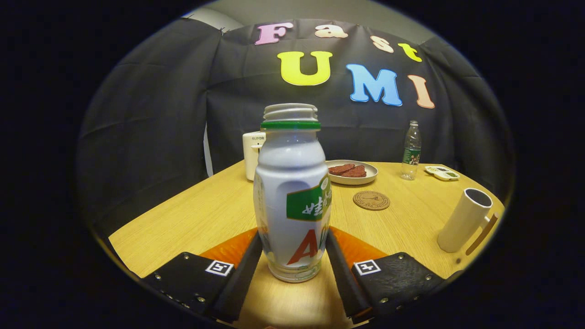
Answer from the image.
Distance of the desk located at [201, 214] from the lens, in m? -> 0.242
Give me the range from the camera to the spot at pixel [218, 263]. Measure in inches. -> 2.4
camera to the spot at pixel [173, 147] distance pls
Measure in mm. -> 566
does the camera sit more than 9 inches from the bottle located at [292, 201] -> no
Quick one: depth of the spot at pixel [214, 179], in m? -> 0.427
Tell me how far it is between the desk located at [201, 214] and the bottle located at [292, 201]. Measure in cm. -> 26.5
